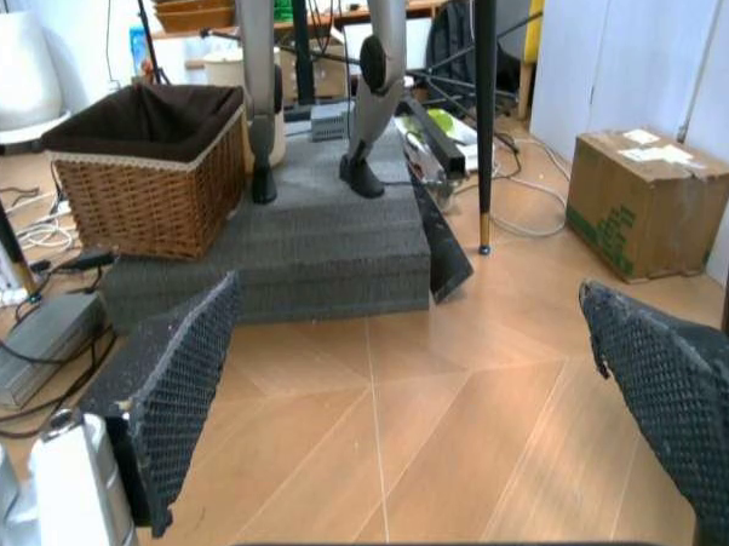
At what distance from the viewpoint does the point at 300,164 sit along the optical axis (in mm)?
1361

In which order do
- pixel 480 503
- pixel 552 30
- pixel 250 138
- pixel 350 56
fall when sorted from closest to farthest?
1. pixel 480 503
2. pixel 250 138
3. pixel 552 30
4. pixel 350 56

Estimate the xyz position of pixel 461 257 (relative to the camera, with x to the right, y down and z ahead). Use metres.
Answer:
(0.245, -0.030, 0.978)

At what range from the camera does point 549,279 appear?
0.99m

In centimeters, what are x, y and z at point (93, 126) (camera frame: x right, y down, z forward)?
(-65.9, -26.7, 94.9)

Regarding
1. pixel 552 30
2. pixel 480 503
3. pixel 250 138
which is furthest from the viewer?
pixel 552 30

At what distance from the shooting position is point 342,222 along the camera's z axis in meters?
1.03

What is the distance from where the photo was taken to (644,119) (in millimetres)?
1135

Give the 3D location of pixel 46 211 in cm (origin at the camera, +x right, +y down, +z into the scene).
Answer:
(-124.1, -18.1, 151.9)

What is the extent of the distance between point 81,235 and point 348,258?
624 millimetres

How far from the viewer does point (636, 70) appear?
1.15 meters

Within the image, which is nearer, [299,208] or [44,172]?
[299,208]

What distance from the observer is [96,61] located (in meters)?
2.30

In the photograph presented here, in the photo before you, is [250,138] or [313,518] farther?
[250,138]

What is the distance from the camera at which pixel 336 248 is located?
940 millimetres

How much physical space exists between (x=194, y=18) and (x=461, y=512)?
2172 millimetres

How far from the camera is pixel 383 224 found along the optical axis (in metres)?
1.01

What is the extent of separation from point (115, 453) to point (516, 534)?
0.61 meters

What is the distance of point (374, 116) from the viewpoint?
39.72 inches

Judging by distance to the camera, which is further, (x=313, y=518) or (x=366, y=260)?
(x=366, y=260)

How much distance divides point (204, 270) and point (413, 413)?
540 mm

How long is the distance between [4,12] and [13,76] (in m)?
0.35

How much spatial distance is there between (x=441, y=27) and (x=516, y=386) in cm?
181.3
